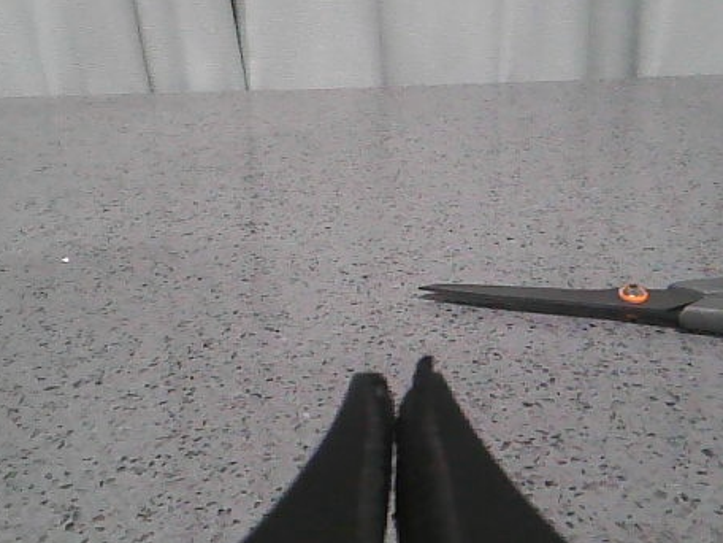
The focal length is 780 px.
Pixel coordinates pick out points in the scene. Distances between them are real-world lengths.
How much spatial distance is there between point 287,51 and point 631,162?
0.878ft

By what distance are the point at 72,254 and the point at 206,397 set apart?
135 mm

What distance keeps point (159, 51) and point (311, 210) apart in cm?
25.7

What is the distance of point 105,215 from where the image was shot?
40.0 centimetres

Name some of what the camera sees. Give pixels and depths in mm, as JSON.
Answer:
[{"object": "scissors", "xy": [712, 308], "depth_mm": 280}]

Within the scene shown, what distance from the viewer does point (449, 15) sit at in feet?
1.868

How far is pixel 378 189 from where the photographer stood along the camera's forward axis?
1.355 feet

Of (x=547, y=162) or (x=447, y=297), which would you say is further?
(x=547, y=162)

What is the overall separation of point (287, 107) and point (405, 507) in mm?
472

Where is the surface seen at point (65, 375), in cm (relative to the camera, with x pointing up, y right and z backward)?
(-3.5, -10.2, -28.1)

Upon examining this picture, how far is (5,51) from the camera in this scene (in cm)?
57.0

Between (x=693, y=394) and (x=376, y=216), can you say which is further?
(x=376, y=216)

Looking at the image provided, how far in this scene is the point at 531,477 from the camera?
226 mm

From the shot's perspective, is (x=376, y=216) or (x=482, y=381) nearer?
(x=482, y=381)

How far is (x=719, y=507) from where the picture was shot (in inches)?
8.38

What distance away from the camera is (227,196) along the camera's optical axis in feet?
1.353

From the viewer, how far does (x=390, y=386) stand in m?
0.107

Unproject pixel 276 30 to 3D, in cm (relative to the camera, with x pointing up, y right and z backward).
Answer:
(17.5, -6.2, -56.1)
